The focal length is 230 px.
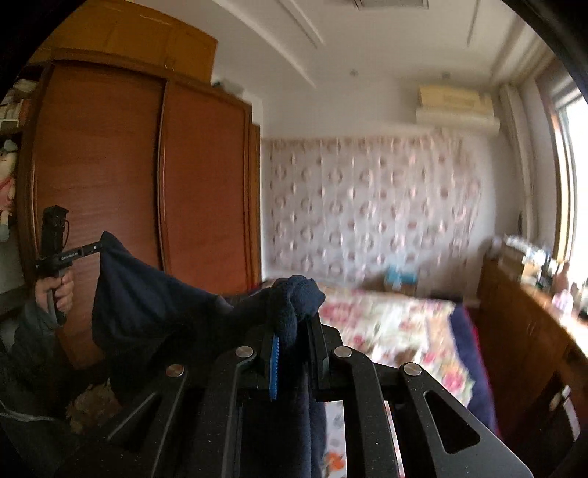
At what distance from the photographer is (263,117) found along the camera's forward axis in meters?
2.363

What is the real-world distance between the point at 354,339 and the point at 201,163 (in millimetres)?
1252

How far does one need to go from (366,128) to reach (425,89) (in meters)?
0.754

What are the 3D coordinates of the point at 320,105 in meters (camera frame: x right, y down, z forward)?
(0.294, -1.553, 2.082)

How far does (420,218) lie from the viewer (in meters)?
1.940

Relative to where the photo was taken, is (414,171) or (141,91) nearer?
(141,91)

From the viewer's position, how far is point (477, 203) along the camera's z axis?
1.658 m

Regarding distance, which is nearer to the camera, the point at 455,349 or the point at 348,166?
the point at 455,349

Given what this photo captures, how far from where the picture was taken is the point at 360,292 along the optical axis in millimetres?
1591

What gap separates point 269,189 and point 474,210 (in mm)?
2156

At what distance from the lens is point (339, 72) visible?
177.2 centimetres

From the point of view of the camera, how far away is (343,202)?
7.237 feet

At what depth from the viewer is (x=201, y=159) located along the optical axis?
1199mm

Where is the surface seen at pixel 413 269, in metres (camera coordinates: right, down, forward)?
(1.172, 0.152, 2.051)

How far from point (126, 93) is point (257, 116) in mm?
1846

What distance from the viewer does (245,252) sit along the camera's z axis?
1712 millimetres

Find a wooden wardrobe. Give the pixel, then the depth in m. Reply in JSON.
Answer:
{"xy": [147, 190], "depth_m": 0.929}

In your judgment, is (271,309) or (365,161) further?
(365,161)
